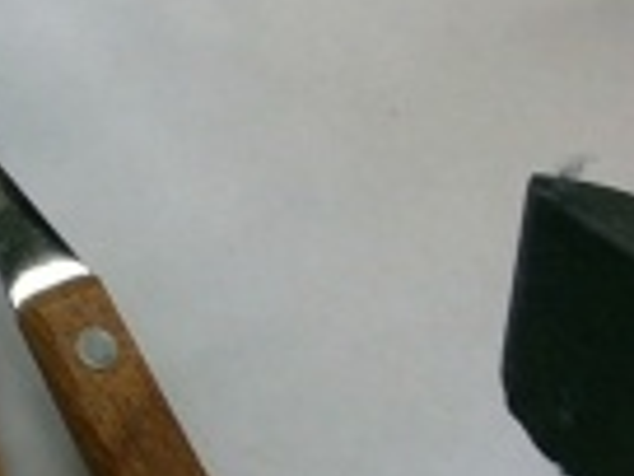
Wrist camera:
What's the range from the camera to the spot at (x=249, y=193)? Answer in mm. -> 195 mm
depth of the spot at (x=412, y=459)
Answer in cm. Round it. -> 18 cm
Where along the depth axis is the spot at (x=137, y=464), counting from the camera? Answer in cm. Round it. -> 14 cm
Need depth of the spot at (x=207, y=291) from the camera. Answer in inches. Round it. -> 7 in
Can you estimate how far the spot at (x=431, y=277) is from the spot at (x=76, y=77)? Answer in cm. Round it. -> 8 cm
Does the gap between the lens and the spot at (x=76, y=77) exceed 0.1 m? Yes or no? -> Yes
